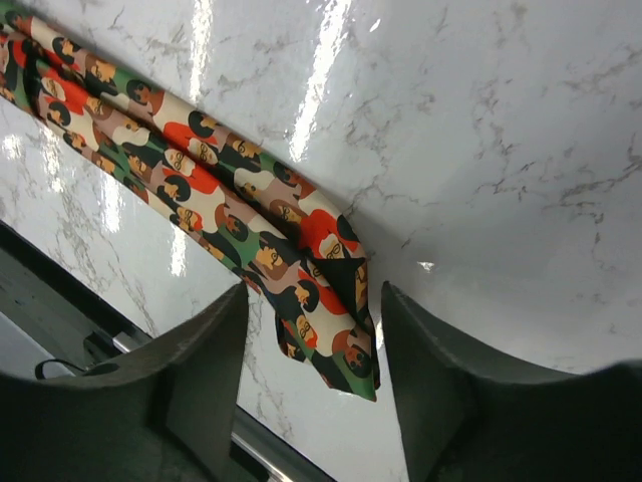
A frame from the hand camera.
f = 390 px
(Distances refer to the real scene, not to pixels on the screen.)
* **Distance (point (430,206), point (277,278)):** 73 mm
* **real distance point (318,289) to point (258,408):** 152 mm
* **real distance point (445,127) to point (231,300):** 92 mm
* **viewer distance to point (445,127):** 132 mm
